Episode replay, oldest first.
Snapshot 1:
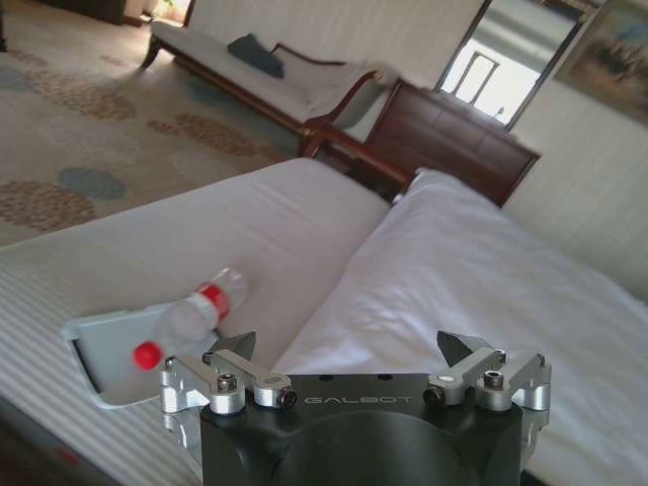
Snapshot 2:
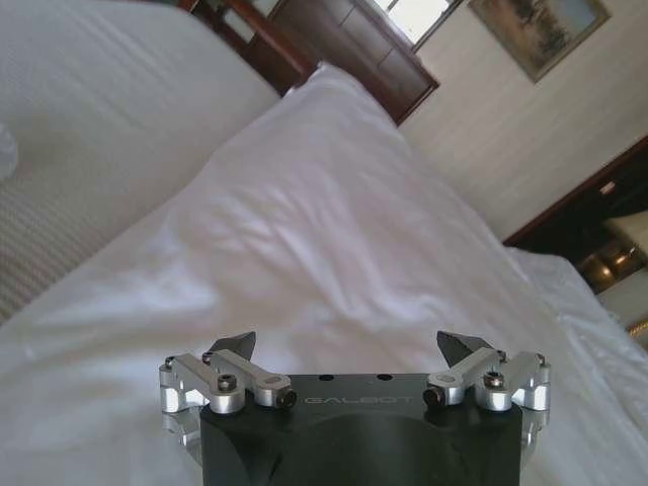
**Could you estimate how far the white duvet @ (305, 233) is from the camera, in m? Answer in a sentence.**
The z-distance from the camera to the white duvet @ (305, 233) is 0.39 m.

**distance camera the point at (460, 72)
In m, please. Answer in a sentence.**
Measured from the camera, the point at (460, 72) is 3.09 m away.

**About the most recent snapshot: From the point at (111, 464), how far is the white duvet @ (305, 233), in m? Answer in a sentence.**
The point at (111, 464) and the white duvet @ (305, 233) sit about 0.26 m from each other.

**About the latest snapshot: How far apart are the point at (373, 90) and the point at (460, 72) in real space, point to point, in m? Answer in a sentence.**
Going straight from the point at (373, 90) to the point at (460, 72) covers 0.82 m.

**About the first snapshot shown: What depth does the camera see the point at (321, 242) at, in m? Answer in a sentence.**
The picture puts the point at (321, 242) at a depth of 1.03 m.

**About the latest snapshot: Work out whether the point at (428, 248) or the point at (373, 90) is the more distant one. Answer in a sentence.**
For the point at (428, 248) versus the point at (373, 90), the deeper object is the point at (373, 90).

